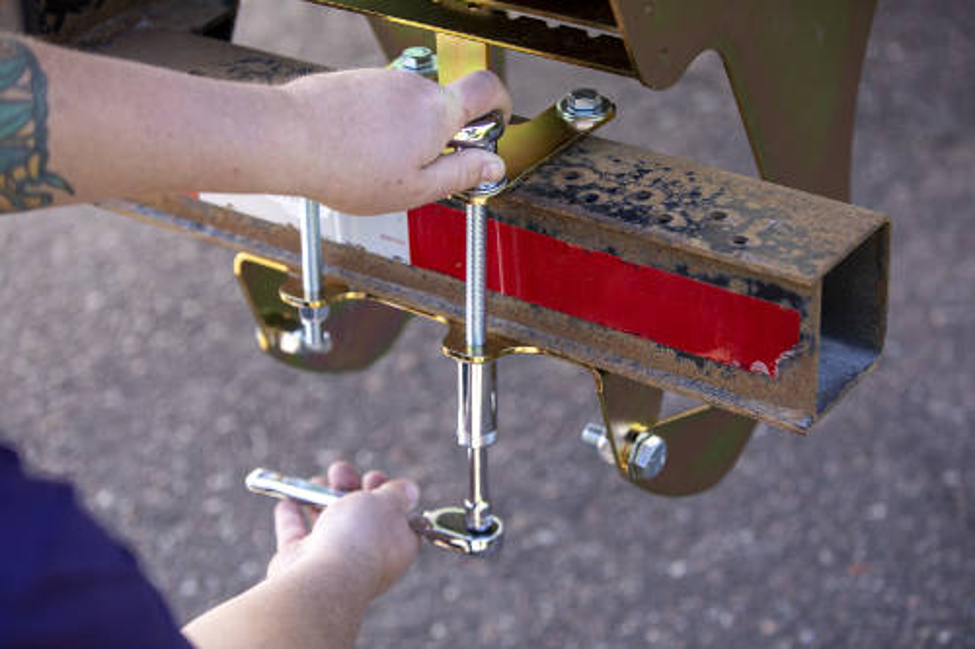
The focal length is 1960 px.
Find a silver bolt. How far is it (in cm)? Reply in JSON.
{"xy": [312, 281], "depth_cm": 150.0}
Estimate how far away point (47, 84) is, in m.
1.21
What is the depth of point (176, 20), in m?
1.71
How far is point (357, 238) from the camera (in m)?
1.54
